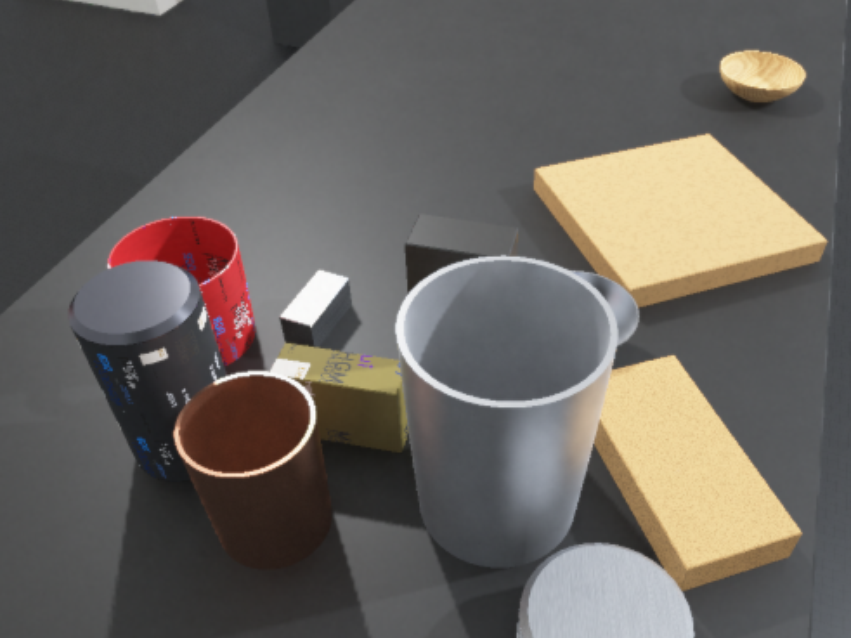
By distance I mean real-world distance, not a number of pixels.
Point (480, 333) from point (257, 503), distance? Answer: 14.8 centimetres
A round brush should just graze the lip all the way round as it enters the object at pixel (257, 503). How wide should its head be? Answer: 6.5 centimetres
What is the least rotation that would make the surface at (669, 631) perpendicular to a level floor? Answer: 90 degrees
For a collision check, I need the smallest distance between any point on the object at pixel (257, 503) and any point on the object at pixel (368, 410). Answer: 2.8 centimetres
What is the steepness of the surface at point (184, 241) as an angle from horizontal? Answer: 89 degrees
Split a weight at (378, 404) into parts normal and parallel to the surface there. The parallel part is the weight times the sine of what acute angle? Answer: 90 degrees
